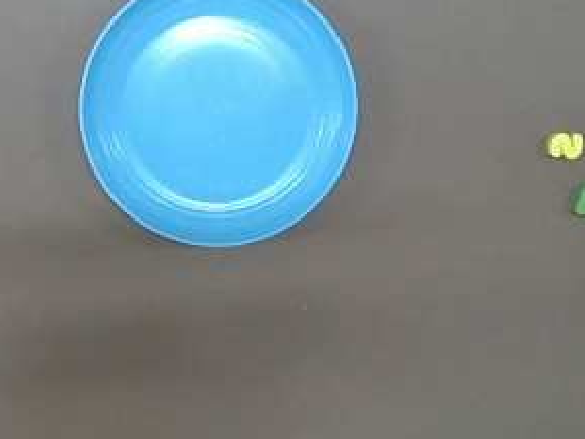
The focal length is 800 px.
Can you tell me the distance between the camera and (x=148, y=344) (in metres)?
0.615

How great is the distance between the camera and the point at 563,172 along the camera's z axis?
2.092 ft

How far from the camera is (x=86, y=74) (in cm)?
53.3

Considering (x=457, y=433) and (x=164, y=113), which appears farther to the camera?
(x=457, y=433)

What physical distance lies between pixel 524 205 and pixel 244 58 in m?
0.245

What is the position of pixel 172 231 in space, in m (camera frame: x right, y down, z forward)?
(-0.089, 0.009, 0.578)

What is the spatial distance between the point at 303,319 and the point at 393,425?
0.118 meters

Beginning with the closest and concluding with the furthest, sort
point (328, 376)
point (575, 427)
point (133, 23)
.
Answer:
point (133, 23) < point (328, 376) < point (575, 427)

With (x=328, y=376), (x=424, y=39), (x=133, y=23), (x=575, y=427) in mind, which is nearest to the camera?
(x=133, y=23)

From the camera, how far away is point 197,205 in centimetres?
58.8

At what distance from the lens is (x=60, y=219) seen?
583 millimetres

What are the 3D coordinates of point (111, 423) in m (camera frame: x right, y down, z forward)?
(-0.145, 0.163, 0.625)

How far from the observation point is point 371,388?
2.140 ft

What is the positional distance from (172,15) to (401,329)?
30.1 centimetres

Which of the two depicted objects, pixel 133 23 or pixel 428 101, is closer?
pixel 133 23

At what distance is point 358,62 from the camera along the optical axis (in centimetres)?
59.4

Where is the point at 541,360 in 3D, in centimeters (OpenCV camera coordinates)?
(19.5, 11.2, 67.0)

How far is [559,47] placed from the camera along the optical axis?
24.24 inches

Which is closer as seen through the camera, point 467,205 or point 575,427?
point 467,205

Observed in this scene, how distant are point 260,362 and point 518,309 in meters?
0.208

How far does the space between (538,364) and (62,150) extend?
413mm

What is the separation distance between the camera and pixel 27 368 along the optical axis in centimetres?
60.4

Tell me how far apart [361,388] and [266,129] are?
223mm
